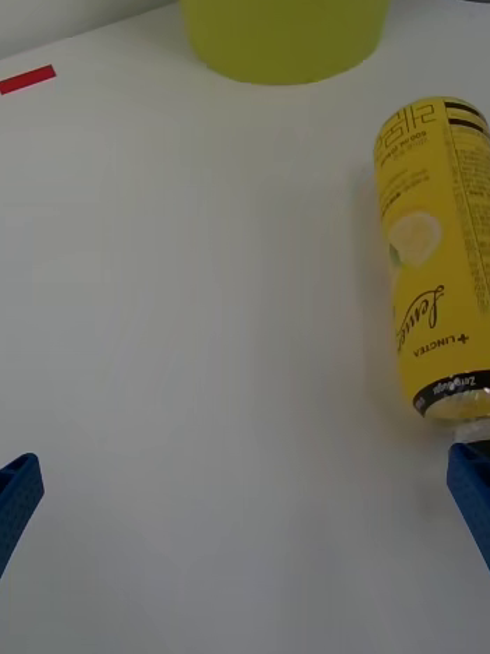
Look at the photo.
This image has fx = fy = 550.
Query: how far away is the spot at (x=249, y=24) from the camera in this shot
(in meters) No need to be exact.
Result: About 0.36 m from the camera.
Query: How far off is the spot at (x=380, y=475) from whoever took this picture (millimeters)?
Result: It's roughly 246 mm from the lens.
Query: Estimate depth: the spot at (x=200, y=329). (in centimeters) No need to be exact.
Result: Maybe 29 cm.
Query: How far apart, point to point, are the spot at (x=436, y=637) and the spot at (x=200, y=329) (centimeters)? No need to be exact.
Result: roughly 17 cm
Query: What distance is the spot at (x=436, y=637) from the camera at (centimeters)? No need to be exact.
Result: 21 cm, roughly.
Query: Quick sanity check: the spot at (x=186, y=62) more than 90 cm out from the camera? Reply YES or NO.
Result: NO
